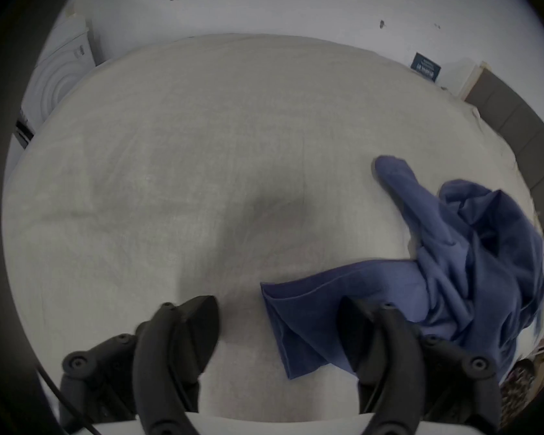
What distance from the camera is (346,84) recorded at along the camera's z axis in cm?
23.6

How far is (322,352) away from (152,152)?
0.222m

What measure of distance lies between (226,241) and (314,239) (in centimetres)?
6.0

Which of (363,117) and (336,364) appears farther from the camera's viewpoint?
(363,117)

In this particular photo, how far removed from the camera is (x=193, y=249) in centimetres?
11.5

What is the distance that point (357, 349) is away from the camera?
0.240 ft

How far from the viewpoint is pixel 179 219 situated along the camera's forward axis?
0.406 ft

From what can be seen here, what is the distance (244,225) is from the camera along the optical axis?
12.5 cm

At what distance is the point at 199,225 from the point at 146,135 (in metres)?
0.138

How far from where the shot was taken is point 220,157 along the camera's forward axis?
14.9 cm

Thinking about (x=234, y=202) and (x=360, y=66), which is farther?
(x=360, y=66)

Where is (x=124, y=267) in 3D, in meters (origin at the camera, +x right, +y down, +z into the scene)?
(-0.110, 0.037, 0.105)

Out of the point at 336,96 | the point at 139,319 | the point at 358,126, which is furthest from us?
the point at 336,96

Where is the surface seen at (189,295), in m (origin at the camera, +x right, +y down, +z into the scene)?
(-0.053, 0.049, 0.103)

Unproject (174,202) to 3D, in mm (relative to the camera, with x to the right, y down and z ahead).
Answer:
(-76, -12, 129)

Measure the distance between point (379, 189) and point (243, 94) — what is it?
193mm

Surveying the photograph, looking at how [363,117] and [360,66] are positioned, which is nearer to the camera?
[363,117]

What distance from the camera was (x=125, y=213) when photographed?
12.2 cm

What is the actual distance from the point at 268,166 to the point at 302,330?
0.125 metres

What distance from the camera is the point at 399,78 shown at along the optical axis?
0.332 meters

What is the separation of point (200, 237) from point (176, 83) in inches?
10.61

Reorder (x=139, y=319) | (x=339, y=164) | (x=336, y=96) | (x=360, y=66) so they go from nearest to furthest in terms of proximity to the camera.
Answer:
1. (x=139, y=319)
2. (x=339, y=164)
3. (x=336, y=96)
4. (x=360, y=66)

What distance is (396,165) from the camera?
0.449ft
